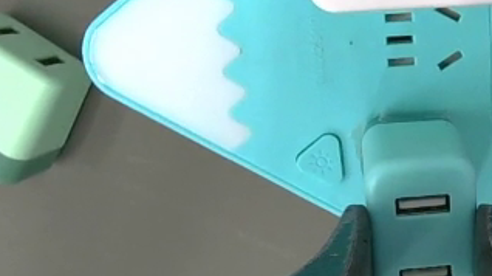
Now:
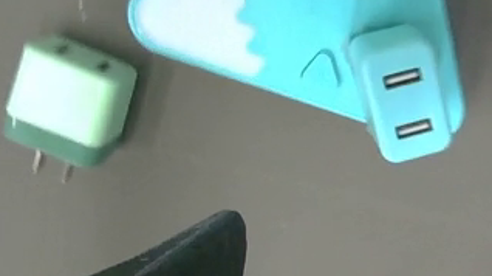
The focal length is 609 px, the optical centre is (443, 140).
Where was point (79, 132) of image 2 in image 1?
[1, 139]
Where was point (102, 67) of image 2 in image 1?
[47, 62]
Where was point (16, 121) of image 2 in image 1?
out of view
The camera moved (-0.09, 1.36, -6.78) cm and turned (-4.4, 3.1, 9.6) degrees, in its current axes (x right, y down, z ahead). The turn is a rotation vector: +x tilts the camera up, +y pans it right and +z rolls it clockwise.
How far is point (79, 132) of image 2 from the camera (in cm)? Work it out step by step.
Match in image 1: (1, 139)
Lens distortion: too large to triangulate
Depth ≈ 25.7 cm
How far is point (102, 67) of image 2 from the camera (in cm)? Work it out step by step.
Match in image 1: (47, 62)
Lens distortion: too large to triangulate
Depth ≈ 26.4 cm
